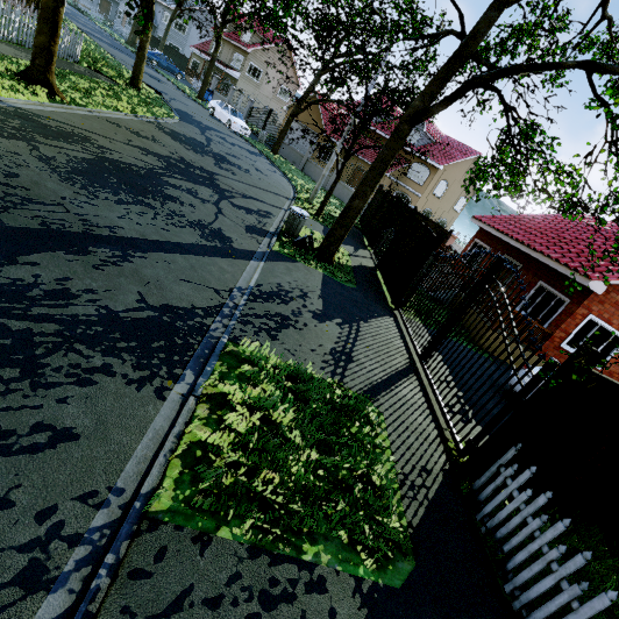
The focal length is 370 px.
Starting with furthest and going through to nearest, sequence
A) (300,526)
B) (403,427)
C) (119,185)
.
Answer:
(119,185), (403,427), (300,526)

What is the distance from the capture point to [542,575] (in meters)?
4.30

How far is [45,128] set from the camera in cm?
960

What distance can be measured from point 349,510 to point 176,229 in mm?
6797

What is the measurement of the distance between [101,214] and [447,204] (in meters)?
38.9

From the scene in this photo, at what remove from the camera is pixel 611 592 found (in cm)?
313

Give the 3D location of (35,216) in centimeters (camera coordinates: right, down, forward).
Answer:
(-416, -138, 607)

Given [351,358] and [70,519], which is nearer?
[70,519]

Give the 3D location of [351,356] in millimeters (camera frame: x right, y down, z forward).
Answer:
(853, 945, 7246)

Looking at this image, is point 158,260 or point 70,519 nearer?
point 70,519

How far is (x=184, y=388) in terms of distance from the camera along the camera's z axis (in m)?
4.55

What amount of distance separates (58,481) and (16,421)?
68 centimetres

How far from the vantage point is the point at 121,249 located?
21.5 ft

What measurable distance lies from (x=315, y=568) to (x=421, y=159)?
38320mm

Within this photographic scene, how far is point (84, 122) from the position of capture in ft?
38.2

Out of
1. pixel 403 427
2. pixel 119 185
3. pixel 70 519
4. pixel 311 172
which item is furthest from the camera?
pixel 311 172

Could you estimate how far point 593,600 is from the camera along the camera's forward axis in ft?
10.6

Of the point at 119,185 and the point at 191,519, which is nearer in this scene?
the point at 191,519

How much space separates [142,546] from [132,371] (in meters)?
2.00

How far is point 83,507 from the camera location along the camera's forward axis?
2.93 meters

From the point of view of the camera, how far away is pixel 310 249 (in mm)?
12147

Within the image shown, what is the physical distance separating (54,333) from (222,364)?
1.95 metres

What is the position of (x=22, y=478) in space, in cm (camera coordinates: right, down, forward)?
(-217, 130, 290)
